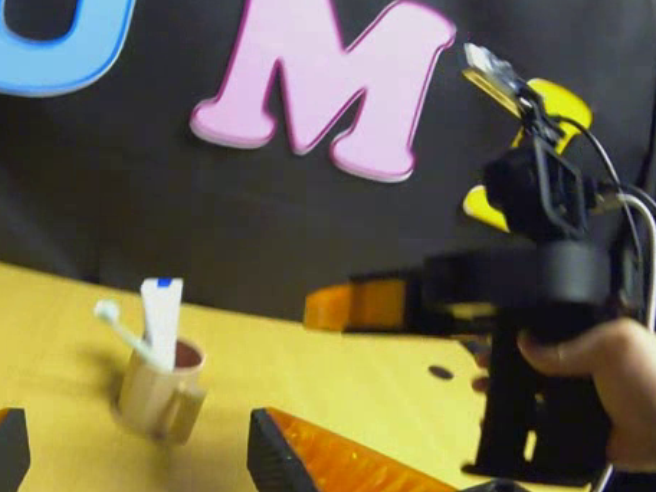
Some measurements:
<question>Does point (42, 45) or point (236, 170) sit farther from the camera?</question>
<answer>point (236, 170)</answer>
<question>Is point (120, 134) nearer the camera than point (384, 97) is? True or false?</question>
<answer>True</answer>
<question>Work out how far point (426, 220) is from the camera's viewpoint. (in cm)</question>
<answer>78.0</answer>
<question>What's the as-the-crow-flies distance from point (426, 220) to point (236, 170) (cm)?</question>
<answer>34.2</answer>
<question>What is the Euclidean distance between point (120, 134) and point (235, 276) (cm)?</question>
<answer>31.8</answer>
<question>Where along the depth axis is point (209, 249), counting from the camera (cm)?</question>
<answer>69.3</answer>
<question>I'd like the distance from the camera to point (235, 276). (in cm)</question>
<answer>73.3</answer>
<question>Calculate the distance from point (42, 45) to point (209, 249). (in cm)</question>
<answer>42.0</answer>
